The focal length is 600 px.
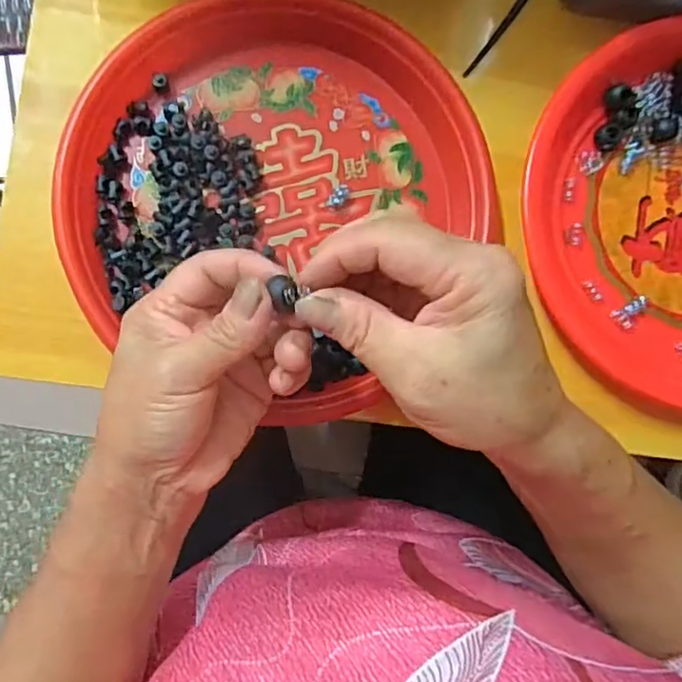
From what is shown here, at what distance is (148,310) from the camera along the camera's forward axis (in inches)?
10.07

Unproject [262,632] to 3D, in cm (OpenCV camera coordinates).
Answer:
(-3.3, 11.5, 23.9)

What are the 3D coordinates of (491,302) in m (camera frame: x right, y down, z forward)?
(0.049, -0.014, 0.211)

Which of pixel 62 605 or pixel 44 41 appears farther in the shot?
pixel 44 41

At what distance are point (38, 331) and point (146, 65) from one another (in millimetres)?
163

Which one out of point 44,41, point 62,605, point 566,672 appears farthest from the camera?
point 44,41

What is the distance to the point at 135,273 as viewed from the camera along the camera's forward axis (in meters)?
0.325

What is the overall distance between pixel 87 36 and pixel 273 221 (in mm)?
155

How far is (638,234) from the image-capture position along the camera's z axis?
39.4 centimetres

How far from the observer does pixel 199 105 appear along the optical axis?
34.3 cm

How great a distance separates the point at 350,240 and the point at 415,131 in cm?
17.9

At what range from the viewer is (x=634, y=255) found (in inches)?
15.46

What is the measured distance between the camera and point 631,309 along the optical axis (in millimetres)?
389

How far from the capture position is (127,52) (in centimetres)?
31.3

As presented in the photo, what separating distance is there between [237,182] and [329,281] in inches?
5.55

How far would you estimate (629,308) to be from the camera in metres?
0.389

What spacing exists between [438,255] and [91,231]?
0.204m

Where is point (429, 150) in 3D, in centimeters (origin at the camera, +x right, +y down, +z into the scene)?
(5.0, -11.5, 37.0)

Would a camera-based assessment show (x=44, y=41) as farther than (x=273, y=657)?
Yes

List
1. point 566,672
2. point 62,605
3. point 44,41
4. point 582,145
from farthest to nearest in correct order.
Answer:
point 582,145 → point 44,41 → point 62,605 → point 566,672

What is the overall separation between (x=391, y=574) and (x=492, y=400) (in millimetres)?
102

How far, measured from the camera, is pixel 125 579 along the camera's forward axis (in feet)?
0.868

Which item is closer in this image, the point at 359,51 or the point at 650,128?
the point at 359,51
